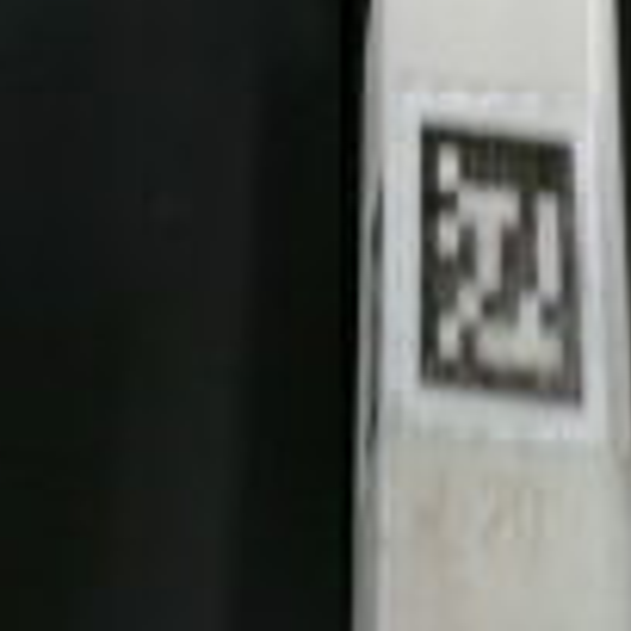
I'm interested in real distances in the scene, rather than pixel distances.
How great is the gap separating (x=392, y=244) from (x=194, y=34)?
0.054 metres

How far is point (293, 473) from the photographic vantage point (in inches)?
5.68

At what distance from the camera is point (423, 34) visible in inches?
4.97

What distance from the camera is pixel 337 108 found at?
158 millimetres

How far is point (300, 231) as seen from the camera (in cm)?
15.3

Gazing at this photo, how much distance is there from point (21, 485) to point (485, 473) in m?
0.067

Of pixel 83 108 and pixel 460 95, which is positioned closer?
pixel 460 95

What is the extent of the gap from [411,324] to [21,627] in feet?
0.197

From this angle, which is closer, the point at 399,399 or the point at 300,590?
the point at 399,399

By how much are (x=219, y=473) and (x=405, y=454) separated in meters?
0.038

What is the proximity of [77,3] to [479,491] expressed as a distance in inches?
3.33

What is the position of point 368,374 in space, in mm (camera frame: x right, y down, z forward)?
(7, 4, 132)

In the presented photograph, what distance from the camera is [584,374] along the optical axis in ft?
0.384

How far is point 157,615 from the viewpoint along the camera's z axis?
0.138 m

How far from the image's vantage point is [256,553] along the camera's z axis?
14.1 cm

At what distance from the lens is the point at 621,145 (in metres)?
0.161

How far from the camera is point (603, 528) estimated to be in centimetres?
11.3

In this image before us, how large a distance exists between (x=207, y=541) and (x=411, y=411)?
1.54 inches

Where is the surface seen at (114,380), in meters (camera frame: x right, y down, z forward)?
(-0.030, 0.005, 0.145)

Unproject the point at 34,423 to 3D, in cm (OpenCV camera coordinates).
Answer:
(-4.1, 0.9, 14.3)

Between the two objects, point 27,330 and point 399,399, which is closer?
point 399,399
